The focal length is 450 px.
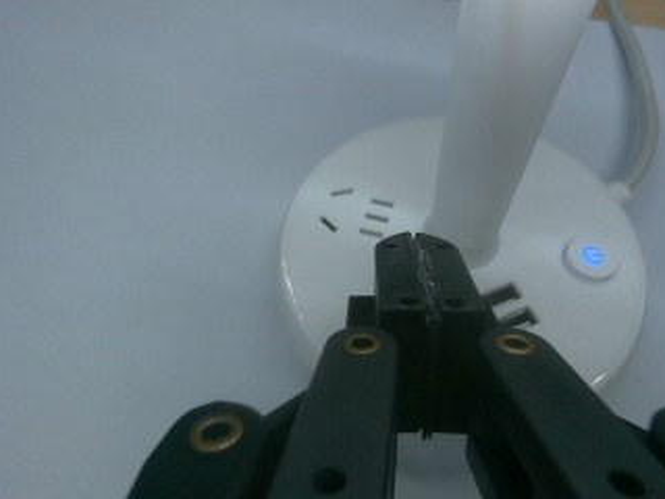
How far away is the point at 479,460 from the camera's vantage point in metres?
0.07

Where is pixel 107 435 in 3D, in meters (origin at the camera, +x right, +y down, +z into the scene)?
(-0.071, 0.059, 0.148)

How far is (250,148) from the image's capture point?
0.688 ft

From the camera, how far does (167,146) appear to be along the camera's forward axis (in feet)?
0.70

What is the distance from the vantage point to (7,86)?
24.2 centimetres

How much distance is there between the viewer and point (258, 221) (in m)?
0.19

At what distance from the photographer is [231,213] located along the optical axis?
0.19 metres

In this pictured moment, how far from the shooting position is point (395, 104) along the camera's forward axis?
0.22 metres

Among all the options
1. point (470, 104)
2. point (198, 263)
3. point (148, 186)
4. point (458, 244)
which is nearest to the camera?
point (470, 104)

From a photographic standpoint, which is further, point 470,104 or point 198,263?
point 198,263

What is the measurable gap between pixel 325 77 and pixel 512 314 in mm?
160

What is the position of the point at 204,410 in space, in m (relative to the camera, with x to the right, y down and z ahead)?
(-0.017, 0.022, 0.063)

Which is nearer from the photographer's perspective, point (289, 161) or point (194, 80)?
point (289, 161)

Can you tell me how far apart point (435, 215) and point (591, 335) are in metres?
0.06

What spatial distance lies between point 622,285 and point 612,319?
1.2cm

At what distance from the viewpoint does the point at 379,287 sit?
3.33 inches

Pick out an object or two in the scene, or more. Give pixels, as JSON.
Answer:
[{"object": "white cord", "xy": [639, 94]}]

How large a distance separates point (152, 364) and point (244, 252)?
0.05m
